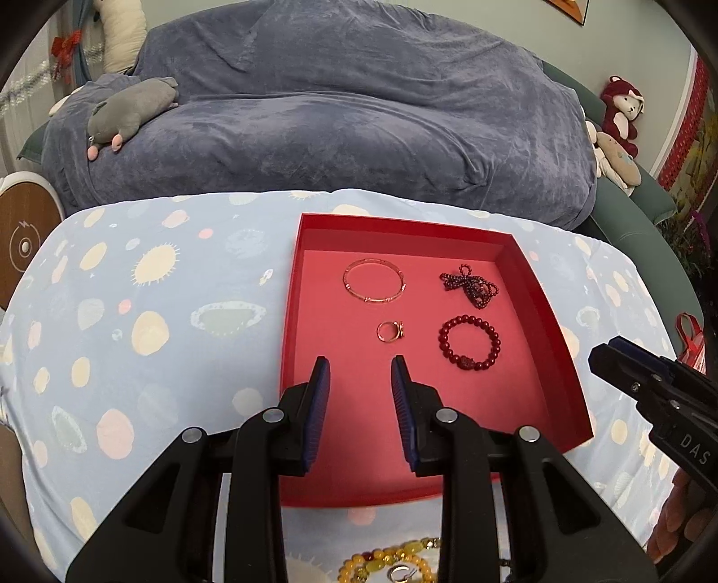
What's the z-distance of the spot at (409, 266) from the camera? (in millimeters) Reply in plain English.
The camera is separated from the spot at (409, 266) by 297 mm.
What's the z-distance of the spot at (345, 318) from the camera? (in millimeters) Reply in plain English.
The camera is separated from the spot at (345, 318) by 247 mm.
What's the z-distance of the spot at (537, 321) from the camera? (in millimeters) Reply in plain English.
The camera is separated from the spot at (537, 321) by 239 mm.
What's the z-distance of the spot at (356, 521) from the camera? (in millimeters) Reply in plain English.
The camera is separated from the spot at (356, 521) by 144 mm.
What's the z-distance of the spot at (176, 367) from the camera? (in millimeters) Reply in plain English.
The camera is separated from the spot at (176, 367) by 193 mm.
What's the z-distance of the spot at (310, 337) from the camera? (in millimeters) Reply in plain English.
The camera is separated from the spot at (310, 337) by 232 mm.
